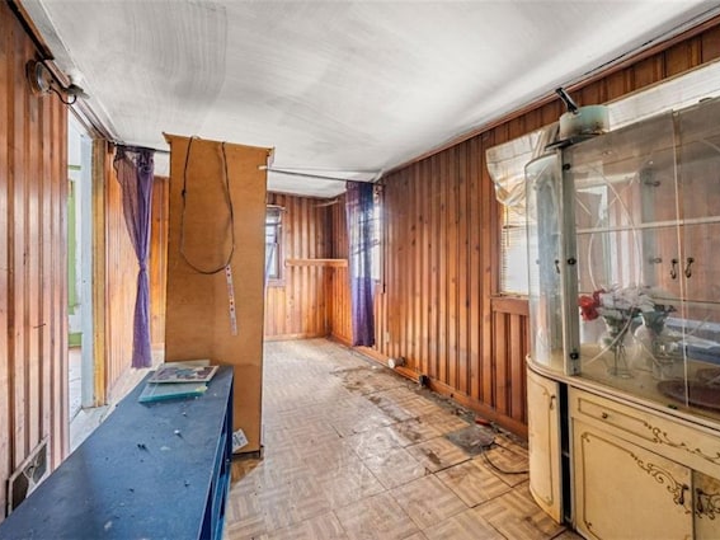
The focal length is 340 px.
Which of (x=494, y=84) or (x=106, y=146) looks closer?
(x=494, y=84)

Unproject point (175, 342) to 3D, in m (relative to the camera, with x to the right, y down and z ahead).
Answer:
(-1.16, 0.46, 2.21)

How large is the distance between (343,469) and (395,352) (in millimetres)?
2127

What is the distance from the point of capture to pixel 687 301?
1.48 metres

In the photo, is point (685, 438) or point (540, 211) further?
point (540, 211)

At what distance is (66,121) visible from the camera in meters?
2.26

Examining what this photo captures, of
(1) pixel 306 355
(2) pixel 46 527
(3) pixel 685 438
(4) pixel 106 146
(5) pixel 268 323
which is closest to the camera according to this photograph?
(2) pixel 46 527

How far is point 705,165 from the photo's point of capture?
1.38 m

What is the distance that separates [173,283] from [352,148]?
2.10m

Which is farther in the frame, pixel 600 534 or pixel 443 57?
pixel 443 57

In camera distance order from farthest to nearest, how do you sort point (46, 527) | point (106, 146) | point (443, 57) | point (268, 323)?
point (268, 323) → point (106, 146) → point (443, 57) → point (46, 527)

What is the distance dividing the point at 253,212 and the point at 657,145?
2266 millimetres

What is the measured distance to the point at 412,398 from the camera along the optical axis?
3303mm

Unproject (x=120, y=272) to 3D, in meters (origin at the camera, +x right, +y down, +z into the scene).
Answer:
(-2.59, 0.03, 3.81)

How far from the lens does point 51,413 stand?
6.63 feet

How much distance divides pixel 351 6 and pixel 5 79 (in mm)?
1560

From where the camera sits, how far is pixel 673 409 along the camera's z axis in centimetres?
124

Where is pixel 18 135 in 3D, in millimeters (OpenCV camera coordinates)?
(-1589, -629, 1667)

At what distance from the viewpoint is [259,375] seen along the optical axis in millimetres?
2314

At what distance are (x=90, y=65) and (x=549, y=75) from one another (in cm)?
275

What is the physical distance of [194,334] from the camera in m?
2.23

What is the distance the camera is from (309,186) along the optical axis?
5335 millimetres

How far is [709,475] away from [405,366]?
2984mm
